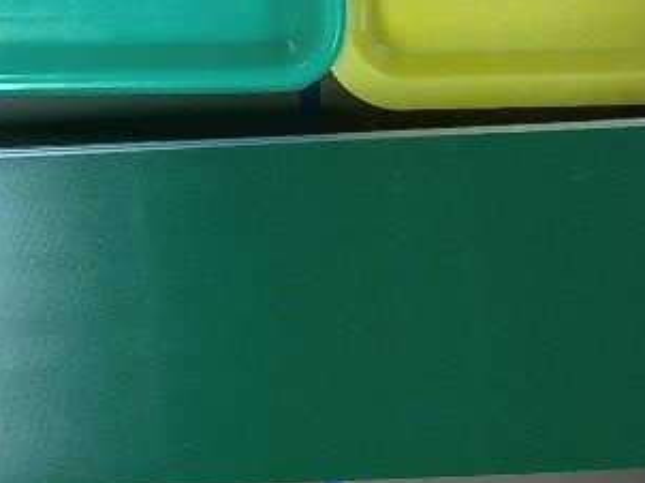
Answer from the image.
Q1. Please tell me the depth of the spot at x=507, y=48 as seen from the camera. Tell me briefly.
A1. Around 46.2 cm.

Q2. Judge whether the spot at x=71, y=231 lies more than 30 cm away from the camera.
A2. Yes.

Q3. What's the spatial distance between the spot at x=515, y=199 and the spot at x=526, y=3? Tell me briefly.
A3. Estimated: 10.4 cm.

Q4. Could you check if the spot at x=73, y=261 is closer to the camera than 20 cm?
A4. No.

